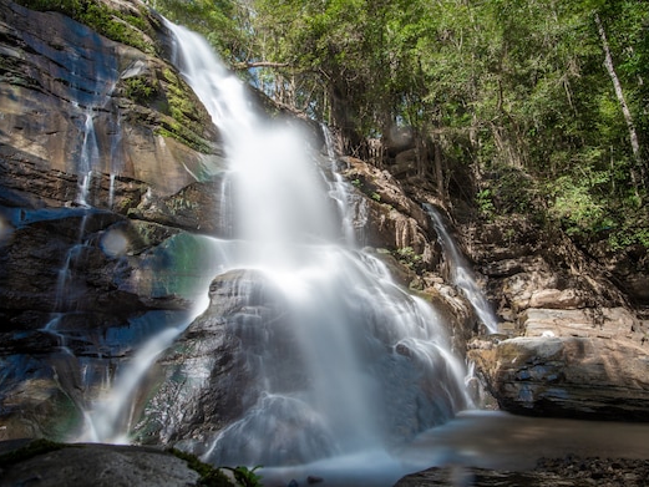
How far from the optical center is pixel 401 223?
1421 centimetres

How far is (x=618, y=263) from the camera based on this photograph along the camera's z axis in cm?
1403

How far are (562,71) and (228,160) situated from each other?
1420 cm

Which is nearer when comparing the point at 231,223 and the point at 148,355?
the point at 148,355

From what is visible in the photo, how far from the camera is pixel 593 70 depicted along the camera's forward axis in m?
17.6

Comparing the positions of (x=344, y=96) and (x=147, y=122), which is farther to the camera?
(x=344, y=96)

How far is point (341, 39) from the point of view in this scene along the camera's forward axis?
1761cm

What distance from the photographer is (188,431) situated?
5.74 m

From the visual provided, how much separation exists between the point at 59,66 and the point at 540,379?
13.4m

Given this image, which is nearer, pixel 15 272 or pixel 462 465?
pixel 462 465

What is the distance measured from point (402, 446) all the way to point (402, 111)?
55.2 feet

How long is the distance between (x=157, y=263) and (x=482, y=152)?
55.1ft

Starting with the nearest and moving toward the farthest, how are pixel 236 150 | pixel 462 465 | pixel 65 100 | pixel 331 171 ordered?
pixel 462 465, pixel 65 100, pixel 236 150, pixel 331 171

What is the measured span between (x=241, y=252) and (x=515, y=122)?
1299 centimetres

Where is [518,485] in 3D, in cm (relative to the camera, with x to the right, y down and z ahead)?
(214, 265, 433)

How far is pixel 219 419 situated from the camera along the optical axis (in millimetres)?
5941

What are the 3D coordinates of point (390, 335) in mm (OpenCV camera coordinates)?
(1517, 2102, 9091)

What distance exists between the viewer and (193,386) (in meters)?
6.19

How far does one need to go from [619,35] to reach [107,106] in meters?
19.0

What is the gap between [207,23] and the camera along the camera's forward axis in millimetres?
23797

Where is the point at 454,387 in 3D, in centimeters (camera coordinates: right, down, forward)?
(291, 324, 888)

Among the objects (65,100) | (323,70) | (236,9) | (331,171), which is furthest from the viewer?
(236,9)

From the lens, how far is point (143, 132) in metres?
10.4
